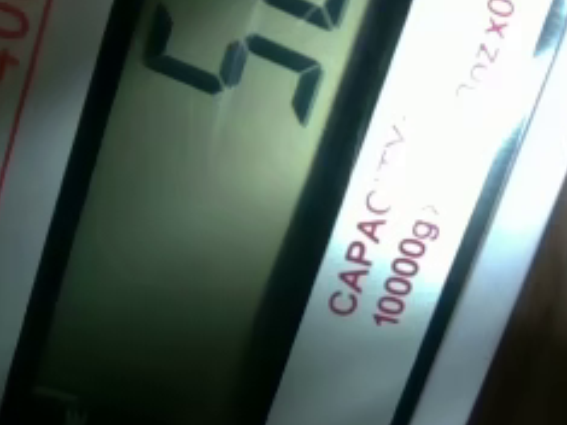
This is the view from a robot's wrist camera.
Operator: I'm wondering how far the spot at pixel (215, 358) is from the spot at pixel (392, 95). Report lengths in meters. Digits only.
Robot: 0.031
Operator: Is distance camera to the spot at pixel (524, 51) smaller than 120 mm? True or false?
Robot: true
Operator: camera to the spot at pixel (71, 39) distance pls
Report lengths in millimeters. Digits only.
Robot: 70
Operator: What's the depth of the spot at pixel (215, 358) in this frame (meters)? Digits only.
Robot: 0.079
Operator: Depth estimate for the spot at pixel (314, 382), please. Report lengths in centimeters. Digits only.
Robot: 8.0
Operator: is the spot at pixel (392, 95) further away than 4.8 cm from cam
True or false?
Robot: true
